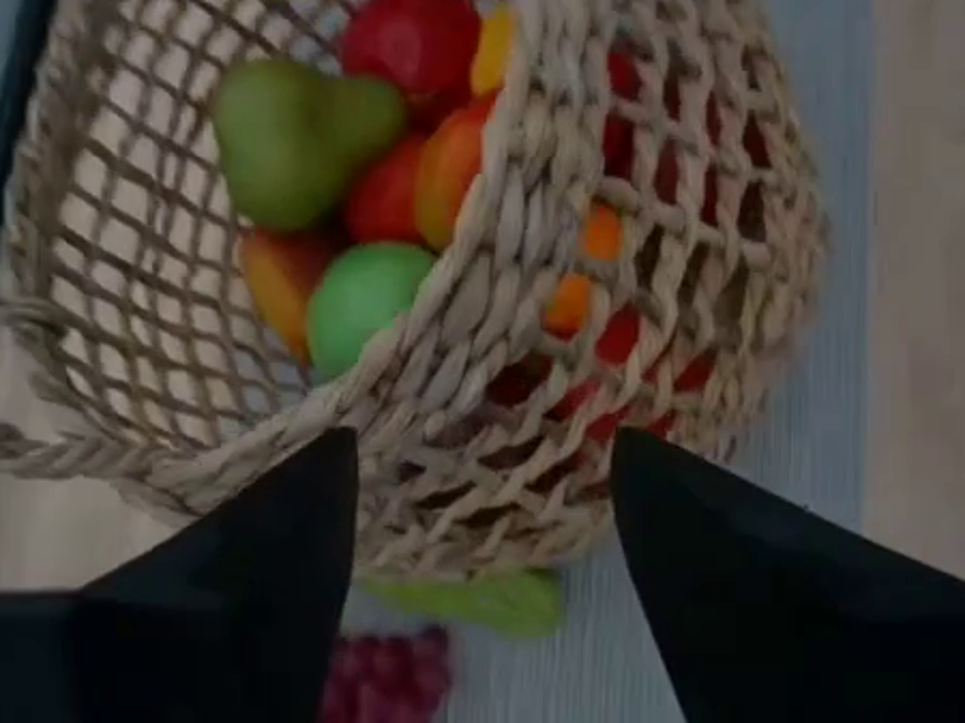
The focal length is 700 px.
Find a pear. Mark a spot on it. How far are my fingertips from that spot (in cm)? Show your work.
Where the fingertips would meet: pixel (496, 465), depth ≈ 11.0 cm
Pear: pixel (309, 123), depth ≈ 30.6 cm
Ahead = object depth - fingertip depth = 30.6 - 11.0 = 19.6 cm
Right of the fingertips ≈ -6.4 cm
Down from the fingertips ≈ -11.6 cm
Distance = sqrt(ahead^2 + right^2 + down^2) = sqrt(19.6^2 + (-6.4)^2 + (-11.6)^2) = 23.7 cm
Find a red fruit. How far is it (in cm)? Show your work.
Pixel: (410, 39)
Edge pixels: (364, 7), (469, 78)
Apparent span = sqrt((469 - 364)^2 + (78 - 7)^2) = 127 px
True span ≈ 6.4 cm
Depth = focal length * true span / apparent span = 700 * 6.4 / 127 = 35.3 cm
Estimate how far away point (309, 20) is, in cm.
39.0
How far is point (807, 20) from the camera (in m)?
0.379
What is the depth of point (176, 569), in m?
0.062
